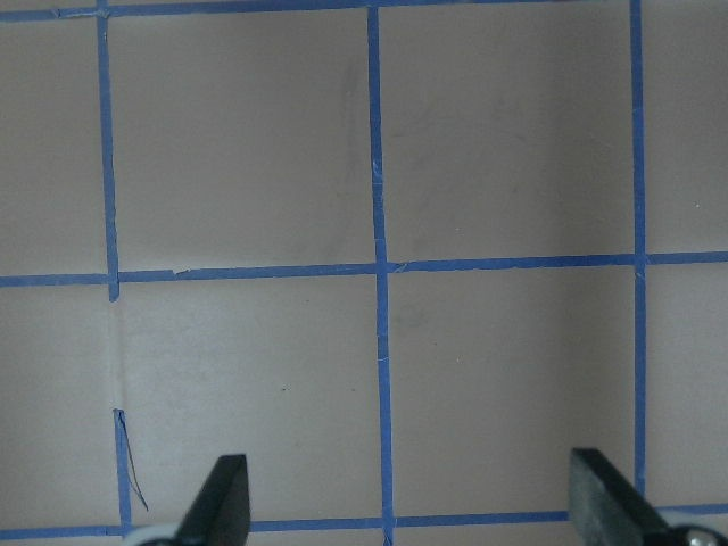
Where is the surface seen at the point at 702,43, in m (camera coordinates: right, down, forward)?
(0.304, -0.208, 0.475)

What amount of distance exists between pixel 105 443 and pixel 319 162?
328 mm

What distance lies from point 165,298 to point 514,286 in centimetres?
32.1

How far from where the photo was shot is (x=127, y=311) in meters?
0.486

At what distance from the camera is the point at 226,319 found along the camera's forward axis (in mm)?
487

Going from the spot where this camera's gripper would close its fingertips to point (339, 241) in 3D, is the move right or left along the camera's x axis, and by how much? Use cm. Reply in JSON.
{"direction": "left", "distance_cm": 3.6}

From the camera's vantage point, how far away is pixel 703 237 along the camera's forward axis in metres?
0.485

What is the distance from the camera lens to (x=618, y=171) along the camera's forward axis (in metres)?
0.481

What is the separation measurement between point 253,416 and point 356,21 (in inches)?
14.66

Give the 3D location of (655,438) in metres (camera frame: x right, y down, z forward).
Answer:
(0.271, 0.155, 0.495)

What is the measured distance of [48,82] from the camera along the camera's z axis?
47.4cm

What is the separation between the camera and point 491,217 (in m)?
0.483

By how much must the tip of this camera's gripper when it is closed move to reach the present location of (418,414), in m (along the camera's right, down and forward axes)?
(0.036, 0.074, 0.332)

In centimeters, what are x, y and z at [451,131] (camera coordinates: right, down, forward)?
(7.6, -12.8, 47.8)

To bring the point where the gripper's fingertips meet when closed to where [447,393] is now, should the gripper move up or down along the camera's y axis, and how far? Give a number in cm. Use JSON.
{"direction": "down", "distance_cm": 5.4}

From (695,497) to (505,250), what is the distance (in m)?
0.298

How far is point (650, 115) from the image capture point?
47.8 centimetres

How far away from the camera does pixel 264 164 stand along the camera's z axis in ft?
1.573

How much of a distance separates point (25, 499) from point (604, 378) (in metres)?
0.555

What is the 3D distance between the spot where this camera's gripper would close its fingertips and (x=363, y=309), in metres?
0.328

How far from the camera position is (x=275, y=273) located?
485mm

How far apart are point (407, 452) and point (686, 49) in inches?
17.60
